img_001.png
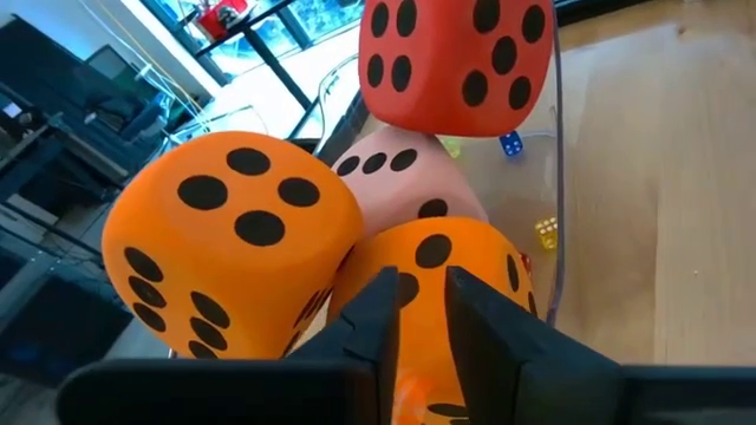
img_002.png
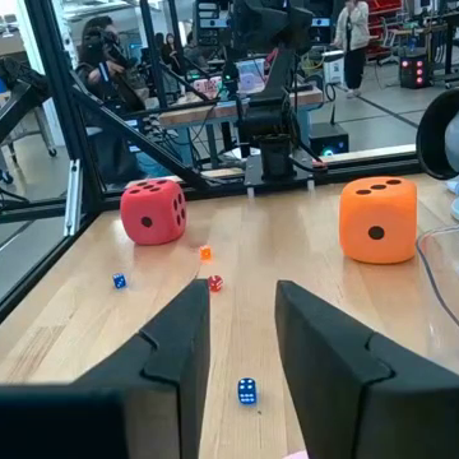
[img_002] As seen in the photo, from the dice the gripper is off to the left.
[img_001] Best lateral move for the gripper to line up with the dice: left.
